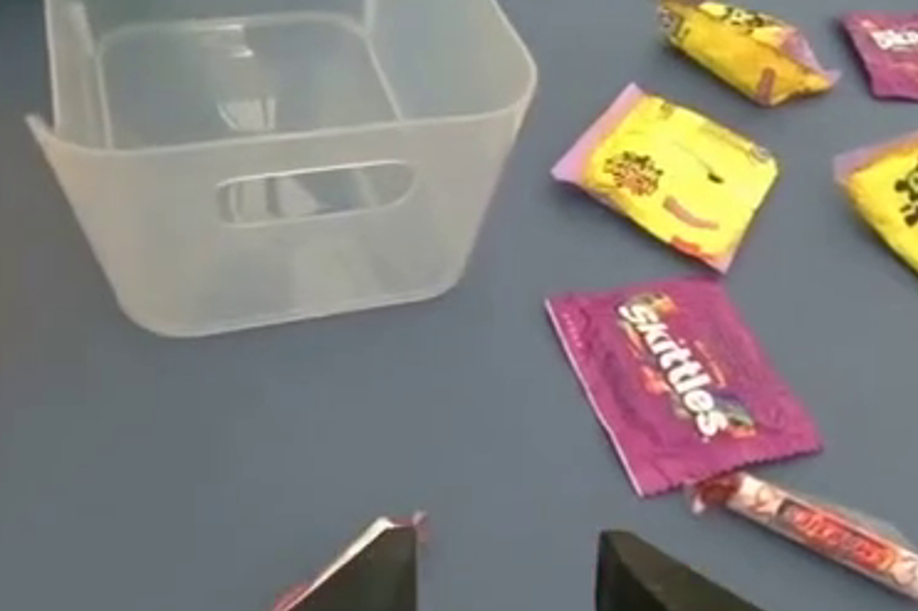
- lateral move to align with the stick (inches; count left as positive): -4.2
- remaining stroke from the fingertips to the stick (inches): 4.6
